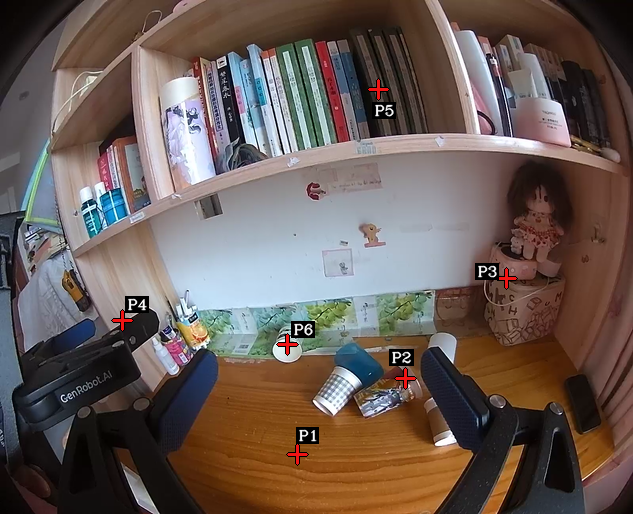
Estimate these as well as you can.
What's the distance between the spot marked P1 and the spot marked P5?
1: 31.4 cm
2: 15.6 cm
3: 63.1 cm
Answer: 3
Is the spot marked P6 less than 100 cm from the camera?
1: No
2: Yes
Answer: 2
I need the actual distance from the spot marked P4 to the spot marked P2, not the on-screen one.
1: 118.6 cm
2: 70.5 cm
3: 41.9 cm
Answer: 2
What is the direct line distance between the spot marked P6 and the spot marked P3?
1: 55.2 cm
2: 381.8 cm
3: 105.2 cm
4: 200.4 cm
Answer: 1
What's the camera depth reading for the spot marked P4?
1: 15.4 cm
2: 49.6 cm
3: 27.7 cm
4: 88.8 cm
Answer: 2
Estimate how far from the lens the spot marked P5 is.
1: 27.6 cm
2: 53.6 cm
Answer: 1
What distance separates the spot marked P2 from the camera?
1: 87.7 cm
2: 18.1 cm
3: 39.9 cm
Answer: 3
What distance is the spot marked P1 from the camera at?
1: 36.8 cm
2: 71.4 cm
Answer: 1
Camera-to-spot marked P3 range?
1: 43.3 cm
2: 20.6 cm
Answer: 1
